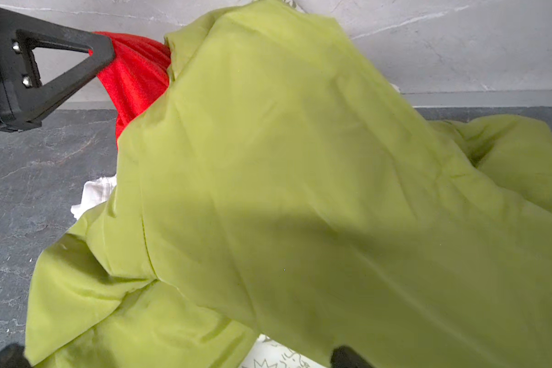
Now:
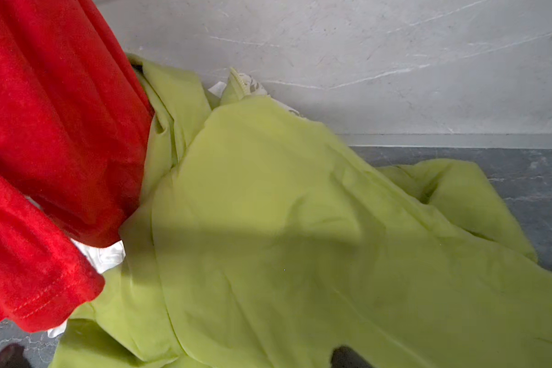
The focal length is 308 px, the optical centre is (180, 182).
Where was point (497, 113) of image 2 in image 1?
[543, 65]
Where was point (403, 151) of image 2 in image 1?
[427, 112]
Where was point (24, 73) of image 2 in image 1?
moved
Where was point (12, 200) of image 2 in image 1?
moved
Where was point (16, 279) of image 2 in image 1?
moved
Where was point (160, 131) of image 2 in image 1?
moved
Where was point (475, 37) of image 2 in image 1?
out of view
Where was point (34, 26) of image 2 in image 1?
moved
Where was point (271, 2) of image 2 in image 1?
out of view
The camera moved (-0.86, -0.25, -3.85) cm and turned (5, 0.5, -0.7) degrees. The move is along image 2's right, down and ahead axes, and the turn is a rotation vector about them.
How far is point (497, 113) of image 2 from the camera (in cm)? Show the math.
In image 1: (543, 65)
Lens distortion: small, but non-square pixels can throw off triangulation
Depth by eye ≈ 35.1 cm
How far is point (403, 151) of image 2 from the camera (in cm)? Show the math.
In image 1: (427, 112)
Lens distortion: small
Without the rotation = (427, 112) rotated by (-5, -0.5, 0.7) degrees = (420, 143)
Shift in x = 420 - 403 = 17 px
Pixels from centre = 420 - 180 = 240 px
Depth = (focal length * move right - pixels from centre * move ahead) / shift = (308 * (-0.86) - 240 * (-3.85)) / 17 = (-264.88 - (-924)) / 17 = 659.12 / 17 = 38.8 cm
